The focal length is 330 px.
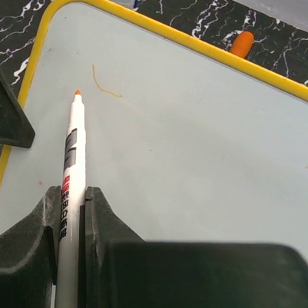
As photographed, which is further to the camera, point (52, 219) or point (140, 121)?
point (140, 121)

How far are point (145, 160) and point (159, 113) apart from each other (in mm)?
30

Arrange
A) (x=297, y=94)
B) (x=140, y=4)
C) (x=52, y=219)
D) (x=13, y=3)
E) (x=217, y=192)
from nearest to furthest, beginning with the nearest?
(x=52, y=219), (x=297, y=94), (x=217, y=192), (x=13, y=3), (x=140, y=4)

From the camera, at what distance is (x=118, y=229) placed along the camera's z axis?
0.09m

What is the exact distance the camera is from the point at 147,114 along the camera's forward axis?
0.20m

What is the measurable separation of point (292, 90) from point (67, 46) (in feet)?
0.41

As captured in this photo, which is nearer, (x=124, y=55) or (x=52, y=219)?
(x=52, y=219)

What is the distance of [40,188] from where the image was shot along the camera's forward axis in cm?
23.0

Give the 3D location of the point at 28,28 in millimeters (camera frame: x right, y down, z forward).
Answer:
(-202, -203, 510)

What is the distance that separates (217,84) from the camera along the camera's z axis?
0.18m

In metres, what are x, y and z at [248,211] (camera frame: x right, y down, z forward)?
(0.050, 0.032, 0.195)

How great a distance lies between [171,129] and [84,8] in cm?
8.6

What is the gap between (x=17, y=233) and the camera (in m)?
0.09

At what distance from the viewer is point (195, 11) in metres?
0.61

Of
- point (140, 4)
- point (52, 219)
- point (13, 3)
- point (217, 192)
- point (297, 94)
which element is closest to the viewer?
point (52, 219)

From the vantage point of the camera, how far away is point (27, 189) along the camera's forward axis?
9.19 inches

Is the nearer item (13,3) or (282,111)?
(282,111)

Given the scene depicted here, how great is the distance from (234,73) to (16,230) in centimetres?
13.5

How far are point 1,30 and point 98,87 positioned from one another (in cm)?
39.5

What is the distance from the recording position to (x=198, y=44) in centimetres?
17.9

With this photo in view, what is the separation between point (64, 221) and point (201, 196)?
0.348 feet

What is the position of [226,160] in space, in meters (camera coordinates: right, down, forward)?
(0.038, 0.004, 0.191)

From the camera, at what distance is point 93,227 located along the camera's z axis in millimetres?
92
